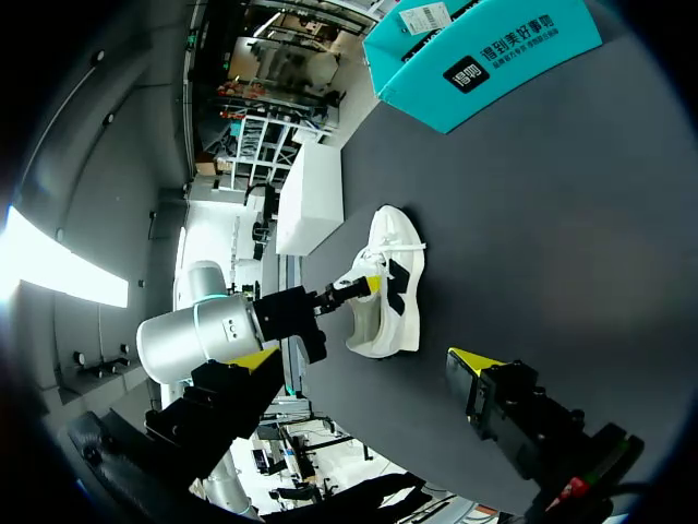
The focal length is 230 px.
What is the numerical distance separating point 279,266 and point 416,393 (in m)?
1.449

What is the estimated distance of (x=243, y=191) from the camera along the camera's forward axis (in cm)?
444.5

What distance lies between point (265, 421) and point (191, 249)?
3.972m

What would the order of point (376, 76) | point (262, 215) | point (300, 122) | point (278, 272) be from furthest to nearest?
point (262, 215) > point (300, 122) > point (278, 272) > point (376, 76)

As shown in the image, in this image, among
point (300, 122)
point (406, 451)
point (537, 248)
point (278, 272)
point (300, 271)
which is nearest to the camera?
point (537, 248)

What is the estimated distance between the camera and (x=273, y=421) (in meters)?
1.698

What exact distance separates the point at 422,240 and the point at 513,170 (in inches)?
8.16

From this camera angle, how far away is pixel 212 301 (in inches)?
10.20

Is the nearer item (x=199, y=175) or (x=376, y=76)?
(x=376, y=76)

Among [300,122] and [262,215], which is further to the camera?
[262,215]

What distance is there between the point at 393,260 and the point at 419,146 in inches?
9.81

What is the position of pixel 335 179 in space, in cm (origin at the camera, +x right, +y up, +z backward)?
(-9.9, 29.4, -71.3)

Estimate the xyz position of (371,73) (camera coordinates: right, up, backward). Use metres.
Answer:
(0.010, 0.339, -0.291)

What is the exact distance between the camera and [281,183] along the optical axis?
449.0 centimetres

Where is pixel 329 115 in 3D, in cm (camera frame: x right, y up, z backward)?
(-54.3, 235.3, -291.5)

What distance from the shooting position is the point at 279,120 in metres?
2.712

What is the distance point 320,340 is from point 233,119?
372.0 centimetres

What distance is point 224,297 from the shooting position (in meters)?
0.273

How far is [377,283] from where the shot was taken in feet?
1.204

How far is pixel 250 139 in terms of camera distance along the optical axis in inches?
118.05

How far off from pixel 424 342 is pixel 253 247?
4.514 metres

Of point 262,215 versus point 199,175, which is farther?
point 199,175

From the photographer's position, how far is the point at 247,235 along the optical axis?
13.881 ft
